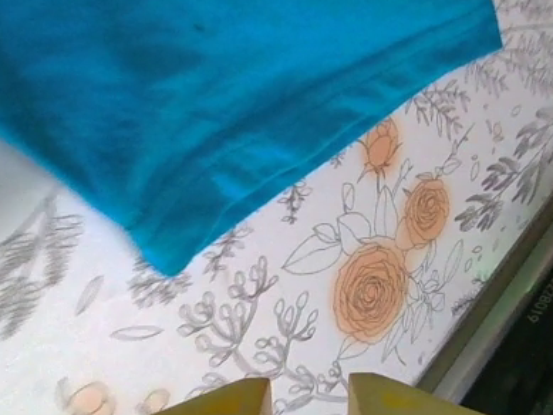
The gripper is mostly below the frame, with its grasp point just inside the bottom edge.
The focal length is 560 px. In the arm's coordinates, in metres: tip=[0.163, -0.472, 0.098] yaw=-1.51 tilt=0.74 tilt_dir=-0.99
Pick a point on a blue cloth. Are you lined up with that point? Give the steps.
Blue cloth: pixel (179, 37)
Where the gripper would land if it went straight down: (134, 302)
Offset right in the picture ~ 0.009 m
Offset up in the picture ~ 0.072 m
Picture right, in the arm's axes = (cos(yaw), sin(yaw)) = (cos(-1.51), sin(-1.51)) = (0.061, -0.998)
Picture up, in the arm's axes = (-sin(yaw), cos(yaw)) = (0.998, 0.061)
Move = offset right * picture right + offset up * picture up = 0.009 * (0.061, -0.998) + 0.072 * (0.998, 0.061) = (0.072, -0.005) m
Goal = tip + move = (0.163, -0.472) + (0.072, -0.005) = (0.235, -0.477) m
Length of the move = sqrt(0.072**2 + (-0.005)**2) = 0.072 m
Lined up (within 0.02 m)? 0.072 >= 0.02, so no
